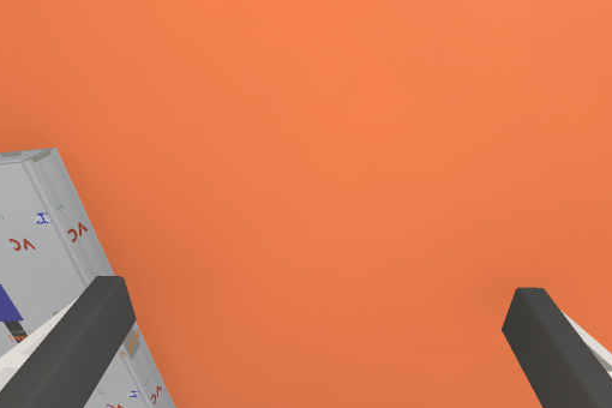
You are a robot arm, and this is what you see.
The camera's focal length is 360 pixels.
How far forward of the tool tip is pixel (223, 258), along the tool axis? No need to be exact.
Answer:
I'd say 1 centimeter.
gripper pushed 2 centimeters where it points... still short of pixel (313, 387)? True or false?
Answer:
False.
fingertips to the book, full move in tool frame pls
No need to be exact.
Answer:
Shift 8 centimeters left, 0 centimeters up and 0 centimeters forward.
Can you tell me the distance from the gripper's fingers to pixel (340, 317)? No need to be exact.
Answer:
I estimate 2 centimeters.
